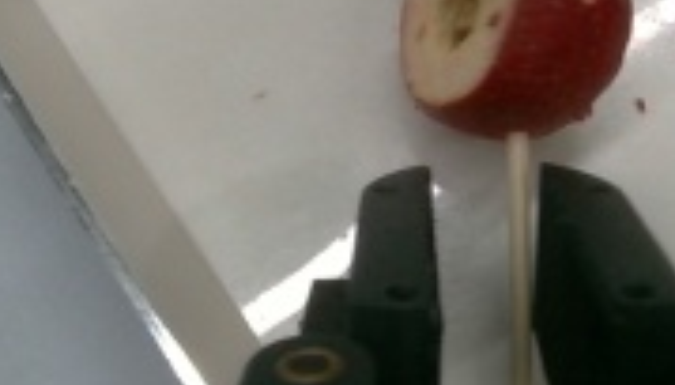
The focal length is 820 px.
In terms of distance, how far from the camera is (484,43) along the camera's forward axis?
0.293ft

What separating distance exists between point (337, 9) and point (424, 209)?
51mm

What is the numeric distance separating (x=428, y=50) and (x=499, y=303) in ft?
0.134

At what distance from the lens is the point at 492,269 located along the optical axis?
11.9 cm

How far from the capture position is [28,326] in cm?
12.5

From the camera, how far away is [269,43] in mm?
131

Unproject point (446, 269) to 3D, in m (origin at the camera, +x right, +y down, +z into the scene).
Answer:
(0.016, 0.011, 0.119)

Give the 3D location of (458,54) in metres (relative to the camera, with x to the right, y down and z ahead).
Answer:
(0.014, -0.016, 0.093)

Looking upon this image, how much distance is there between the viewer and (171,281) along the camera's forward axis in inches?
4.53

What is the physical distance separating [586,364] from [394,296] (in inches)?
0.76

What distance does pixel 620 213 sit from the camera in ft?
0.282

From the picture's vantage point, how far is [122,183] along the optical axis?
122mm

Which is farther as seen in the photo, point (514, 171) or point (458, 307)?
point (458, 307)

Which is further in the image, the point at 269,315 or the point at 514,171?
the point at 269,315

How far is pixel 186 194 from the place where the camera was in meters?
0.126

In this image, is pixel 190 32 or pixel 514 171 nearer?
pixel 514 171

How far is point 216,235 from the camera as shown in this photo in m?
0.124

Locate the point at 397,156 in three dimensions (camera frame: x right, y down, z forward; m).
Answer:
(0.009, -0.005, 0.124)

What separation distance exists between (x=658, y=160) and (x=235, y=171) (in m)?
0.064
